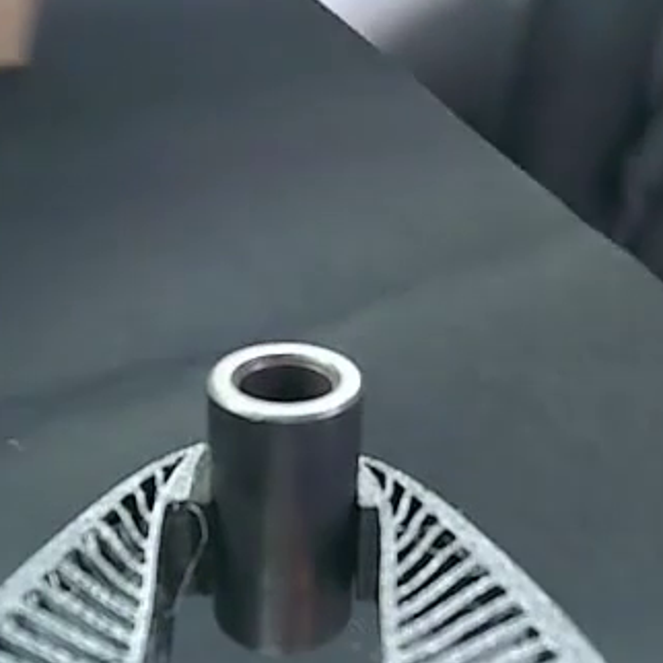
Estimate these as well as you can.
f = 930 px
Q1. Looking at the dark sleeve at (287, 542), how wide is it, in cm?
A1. 1.9 cm.

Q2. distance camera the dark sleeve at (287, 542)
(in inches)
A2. 4.6 in.

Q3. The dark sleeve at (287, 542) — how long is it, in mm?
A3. 41 mm.

